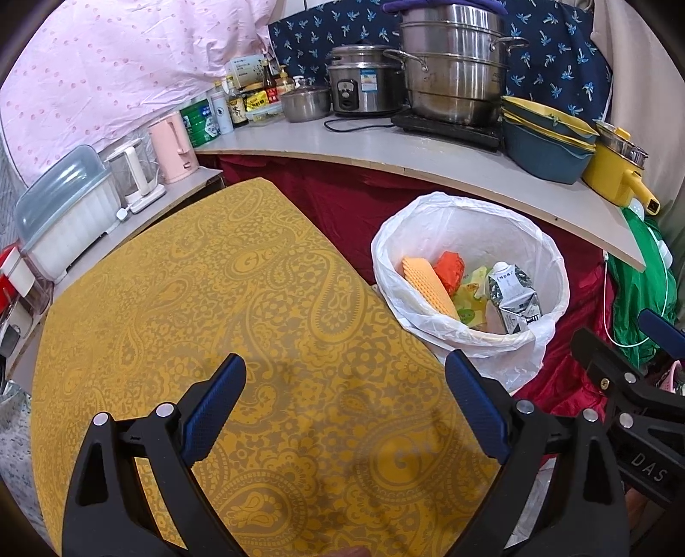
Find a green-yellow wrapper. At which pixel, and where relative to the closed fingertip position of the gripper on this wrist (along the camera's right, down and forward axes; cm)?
(469, 295), offset (19.2, -0.9, 24.1)

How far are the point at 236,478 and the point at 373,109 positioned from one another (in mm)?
895

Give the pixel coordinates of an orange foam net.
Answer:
(428, 284)

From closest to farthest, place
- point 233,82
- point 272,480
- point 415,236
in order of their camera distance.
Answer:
point 272,480
point 415,236
point 233,82

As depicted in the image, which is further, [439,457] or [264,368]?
[264,368]

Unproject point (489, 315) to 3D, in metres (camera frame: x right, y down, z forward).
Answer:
(0.188, 0.047, 0.300)

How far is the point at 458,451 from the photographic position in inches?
6.23

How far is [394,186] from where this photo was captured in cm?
50.3

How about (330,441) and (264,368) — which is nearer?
(330,441)

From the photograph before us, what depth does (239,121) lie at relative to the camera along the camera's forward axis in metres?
0.914

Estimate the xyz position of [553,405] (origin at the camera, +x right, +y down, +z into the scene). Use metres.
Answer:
(0.586, 0.356, 0.493)

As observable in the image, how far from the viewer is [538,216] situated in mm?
325

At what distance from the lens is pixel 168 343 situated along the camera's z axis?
0.255 meters

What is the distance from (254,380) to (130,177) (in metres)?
0.825

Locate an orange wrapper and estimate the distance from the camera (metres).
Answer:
(450, 266), 0.377 metres

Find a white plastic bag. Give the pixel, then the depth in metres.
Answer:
[552,256], 0.268 metres

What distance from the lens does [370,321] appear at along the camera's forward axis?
9.96 inches

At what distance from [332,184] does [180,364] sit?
1.896 feet

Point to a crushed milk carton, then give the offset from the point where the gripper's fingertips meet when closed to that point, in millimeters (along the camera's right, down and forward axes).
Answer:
(511, 297), offset (181, -14, 112)

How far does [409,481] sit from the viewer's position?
14.8cm

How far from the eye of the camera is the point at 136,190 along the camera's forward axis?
62.6 cm

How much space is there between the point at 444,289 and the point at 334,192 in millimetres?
465

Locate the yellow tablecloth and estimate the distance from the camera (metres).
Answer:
(192, 300), 0.298 metres
